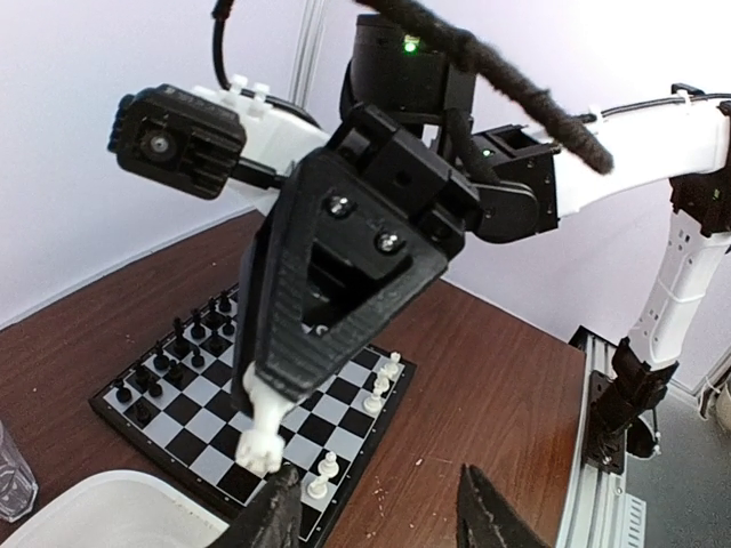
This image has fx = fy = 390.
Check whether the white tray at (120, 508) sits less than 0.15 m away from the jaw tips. No
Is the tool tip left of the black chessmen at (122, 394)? No
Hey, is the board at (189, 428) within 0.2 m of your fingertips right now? No
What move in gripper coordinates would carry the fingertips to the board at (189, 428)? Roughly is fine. Left 0.19 m, down 0.18 m, forward 0.18 m
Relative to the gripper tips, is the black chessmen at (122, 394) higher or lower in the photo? Higher
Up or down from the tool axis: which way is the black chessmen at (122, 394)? Down
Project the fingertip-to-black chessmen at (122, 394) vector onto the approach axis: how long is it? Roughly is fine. 0.19 m
